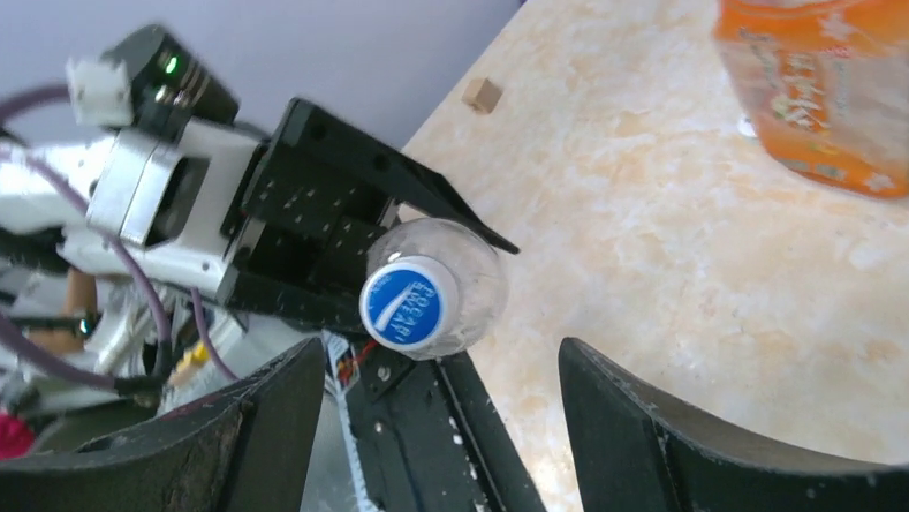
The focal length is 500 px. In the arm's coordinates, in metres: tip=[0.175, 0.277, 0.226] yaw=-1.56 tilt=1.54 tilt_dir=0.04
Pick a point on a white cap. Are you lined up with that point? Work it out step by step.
White cap: at (409, 295)
Going straight down, the gripper lands at: (695, 490)
Error right in the picture ≈ -0.007 m
Error up in the picture ≈ 0.017 m
Picture right, in the arm's axes = (cos(yaw), sin(yaw)) = (cos(-1.56), sin(-1.56)) = (0.011, -1.000)
Picture up, in the arm's axes = (-sin(yaw), cos(yaw)) = (1.000, 0.011)
Move = error right · picture right + error up · picture up = -0.007 · (0.011, -1.000) + 0.017 · (1.000, 0.011) = (0.017, 0.007) m
Target = tip + move = (0.175, 0.277) + (0.017, 0.007) = (0.192, 0.284) m
Distance to move = √(0.017² + 0.007²) = 0.018 m
Lined up (within 0.02 m)? 0.018 < 0.02, so yes
